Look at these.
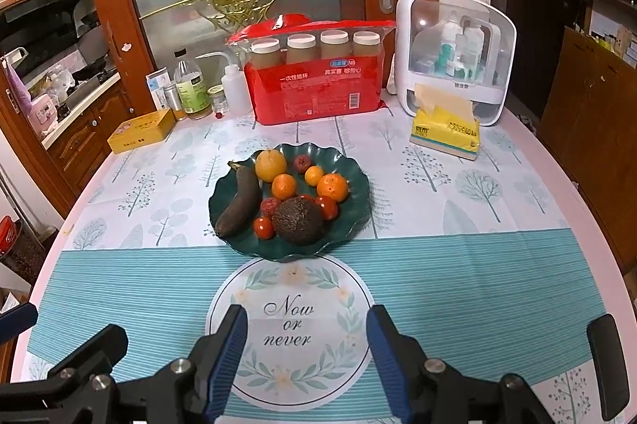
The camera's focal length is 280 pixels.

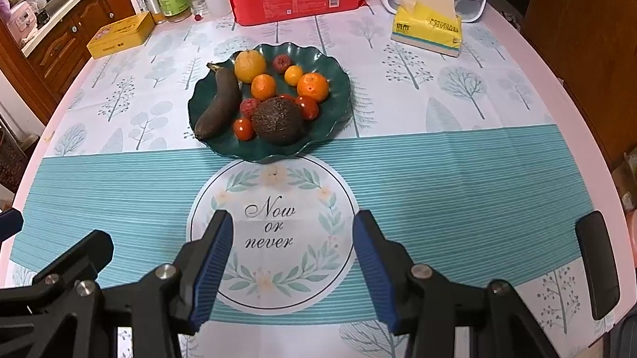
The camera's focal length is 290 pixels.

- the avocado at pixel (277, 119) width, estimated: 63 mm
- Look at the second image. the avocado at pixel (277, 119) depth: 333 mm
